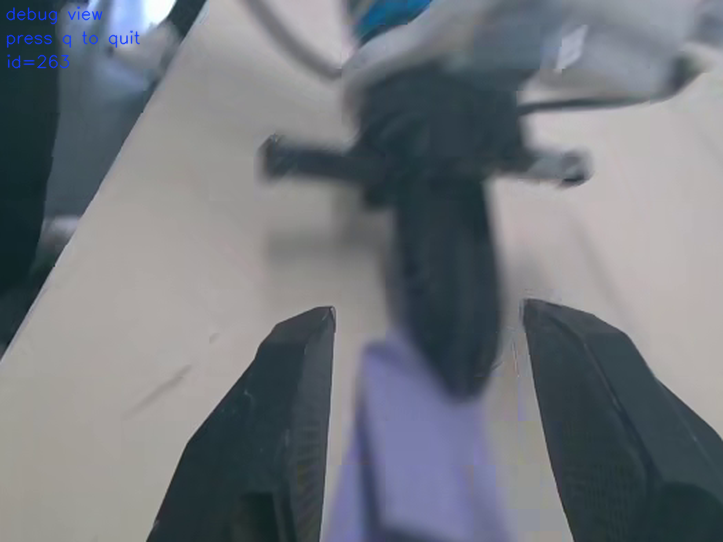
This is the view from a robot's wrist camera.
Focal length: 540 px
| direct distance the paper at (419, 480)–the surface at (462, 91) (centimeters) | 11.9 |
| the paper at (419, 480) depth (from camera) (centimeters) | 15.0 |
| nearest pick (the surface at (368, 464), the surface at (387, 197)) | surface at (368, 464) |
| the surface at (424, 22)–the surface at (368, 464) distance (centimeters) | 13.2 |
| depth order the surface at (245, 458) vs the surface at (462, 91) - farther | surface at (462, 91) |
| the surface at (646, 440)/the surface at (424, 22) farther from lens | surface at (424, 22) |
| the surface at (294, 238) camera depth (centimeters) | 20.2 |
